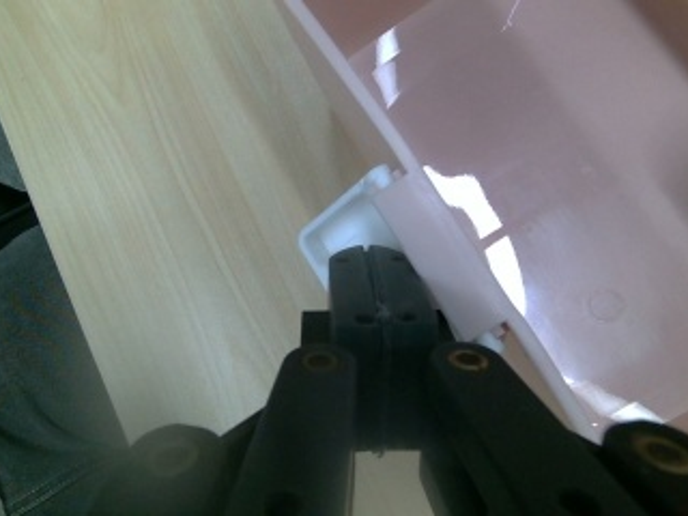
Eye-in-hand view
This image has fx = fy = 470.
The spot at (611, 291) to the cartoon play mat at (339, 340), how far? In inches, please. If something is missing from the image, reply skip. skip
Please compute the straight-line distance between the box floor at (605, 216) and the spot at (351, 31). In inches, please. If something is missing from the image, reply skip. About 5.4 in
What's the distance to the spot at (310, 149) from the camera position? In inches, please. About 8.7 in
